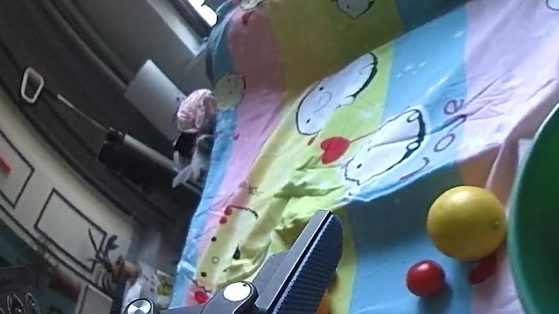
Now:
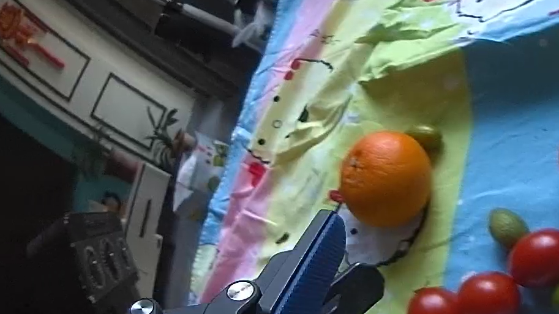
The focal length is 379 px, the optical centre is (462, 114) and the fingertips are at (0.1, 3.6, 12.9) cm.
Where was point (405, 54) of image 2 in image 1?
[307, 209]
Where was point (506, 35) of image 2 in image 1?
[371, 196]
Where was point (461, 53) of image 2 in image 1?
[344, 210]
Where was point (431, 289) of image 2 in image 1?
out of view
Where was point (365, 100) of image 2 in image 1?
[280, 244]
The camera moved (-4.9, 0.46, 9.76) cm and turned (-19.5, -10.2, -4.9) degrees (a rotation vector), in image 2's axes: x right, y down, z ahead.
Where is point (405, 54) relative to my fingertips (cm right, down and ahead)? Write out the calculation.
Match in image 1: (307, 209)
Lens distortion: too large to triangulate
Depth by eye ≈ 29.0 cm
Right of the camera = (x - centre x) · depth / focal length = (405 - 462) · 29.0 / 379 = -4.4 cm
Down from the camera = (y - centre y) · depth / focal length = (54 - 114) · 29.0 / 379 = -4.6 cm
From the fingertips = (right, down, depth) - fingertips = (-4.4, -4.6, 29.0) - (0.1, 3.6, 12.9) = (-4.5, -8.2, 16.1) cm
Between the fingers? no
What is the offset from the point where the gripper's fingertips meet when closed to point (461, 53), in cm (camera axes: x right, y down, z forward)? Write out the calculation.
Match in image 1: (344, 210)
Lens distortion: too large to triangulate
Depth by eye ≈ 25.5 cm
Right of the camera = (x - centre x) · depth / focal length = (461 - 462) · 25.5 / 379 = -0.1 cm
Down from the camera = (y - centre y) · depth / focal length = (53 - 114) · 25.5 / 379 = -4.1 cm
From the fingertips = (right, down, depth) - fingertips = (-0.1, -4.1, 25.5) - (0.1, 3.6, 12.9) = (-0.2, -7.7, 12.6) cm
Between the fingers? no
